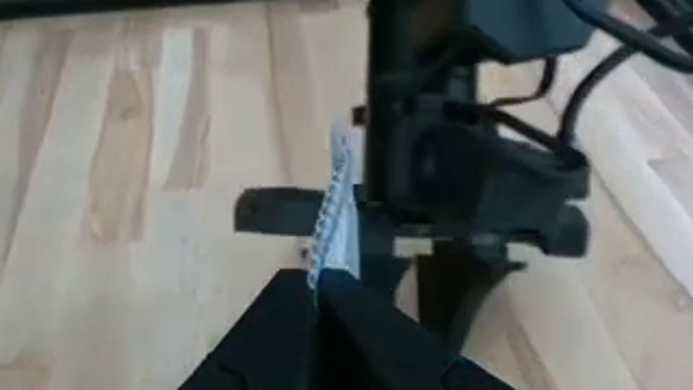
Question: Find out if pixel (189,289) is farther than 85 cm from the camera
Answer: nope

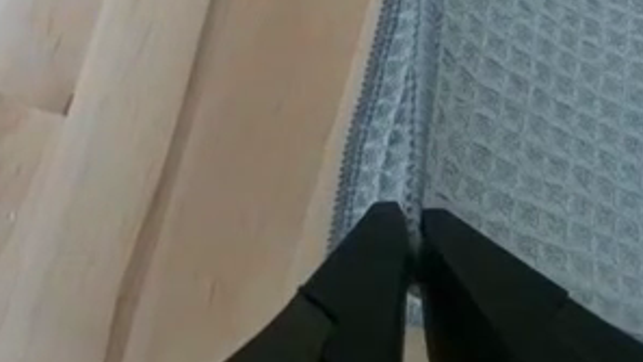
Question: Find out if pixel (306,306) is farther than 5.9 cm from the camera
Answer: yep

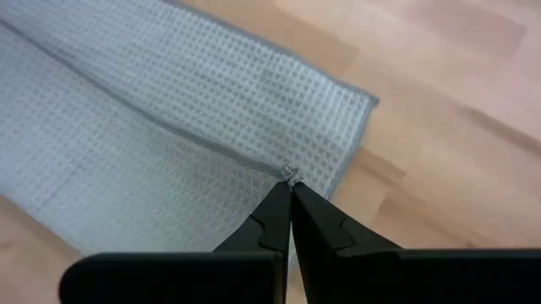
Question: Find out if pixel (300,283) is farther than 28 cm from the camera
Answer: nope

